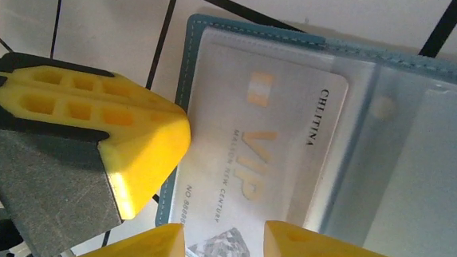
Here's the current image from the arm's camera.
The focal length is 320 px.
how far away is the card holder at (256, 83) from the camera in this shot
Depth: 4.3 inches.
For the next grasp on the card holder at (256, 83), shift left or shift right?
I'm going with right.
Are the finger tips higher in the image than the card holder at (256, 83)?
No.
